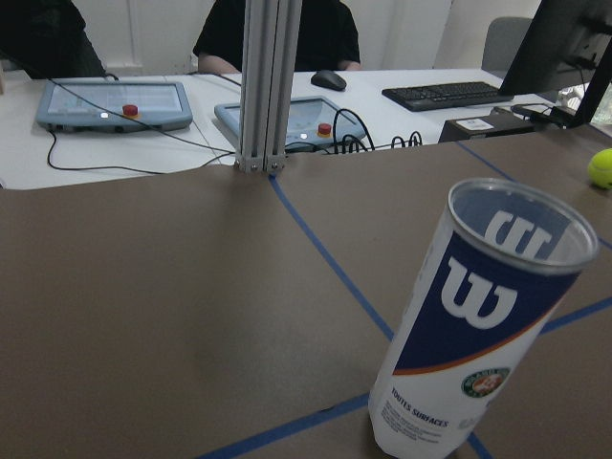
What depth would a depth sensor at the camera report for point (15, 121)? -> 0.878 m
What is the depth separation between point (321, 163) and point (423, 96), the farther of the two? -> 0.611 m
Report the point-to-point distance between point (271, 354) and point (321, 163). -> 0.366 m
